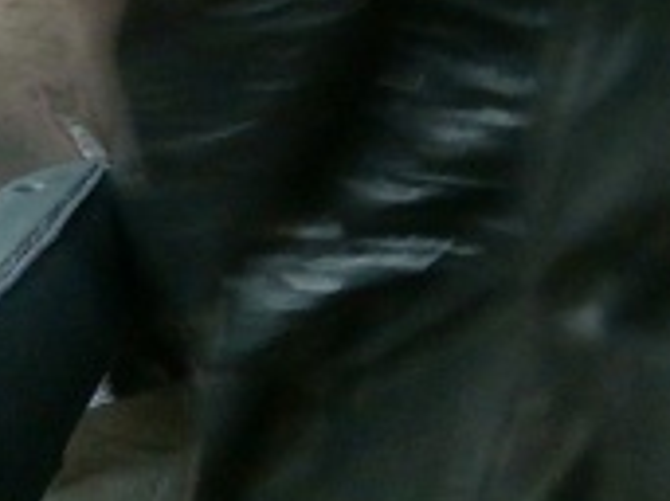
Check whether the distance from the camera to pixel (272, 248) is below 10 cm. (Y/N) Y
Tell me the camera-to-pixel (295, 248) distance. approximately 7.4 cm
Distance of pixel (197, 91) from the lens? approximately 6.9 cm
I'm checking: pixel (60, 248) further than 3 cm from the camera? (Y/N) Y
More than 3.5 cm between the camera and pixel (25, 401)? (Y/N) Y
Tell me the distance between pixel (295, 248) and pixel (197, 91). approximately 1.6 cm
